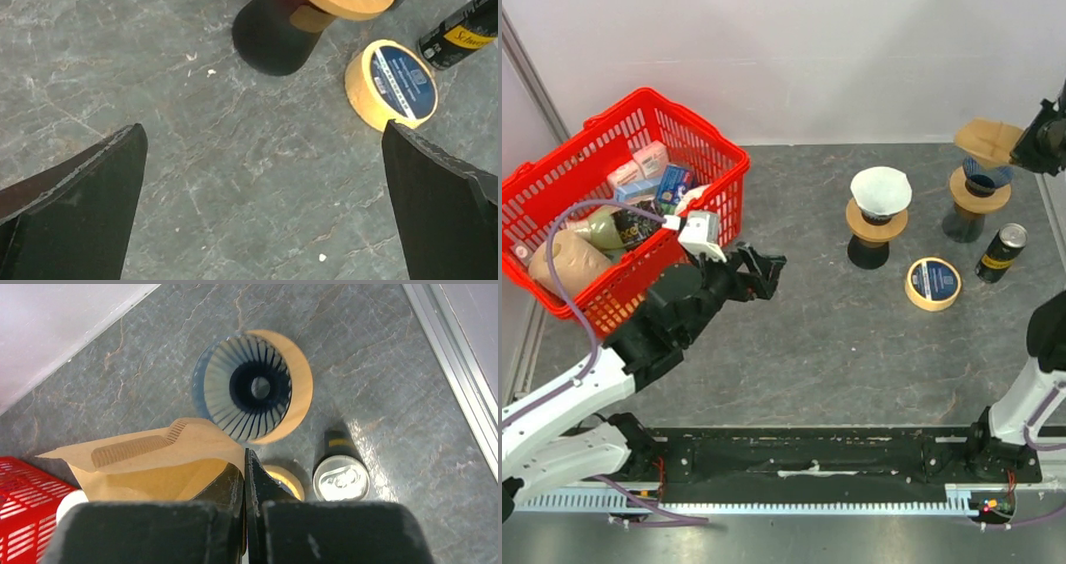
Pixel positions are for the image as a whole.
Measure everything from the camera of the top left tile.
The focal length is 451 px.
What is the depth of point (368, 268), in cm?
42.3
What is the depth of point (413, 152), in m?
0.119
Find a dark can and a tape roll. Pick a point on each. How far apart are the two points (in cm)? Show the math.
Dark can: at (478, 22), depth ≈ 53.4 cm
Tape roll: at (391, 84), depth ≈ 50.0 cm
Offset in the image plane ≈ 13.6 cm
Depth offset = 53.4 - 50.0 = 3.4 cm
Straight-line distance = sqrt(offset in the image plane^2 + depth offset^2) = sqrt(13.6^2 + 3.4^2) = 14.0 cm
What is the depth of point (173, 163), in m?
0.386
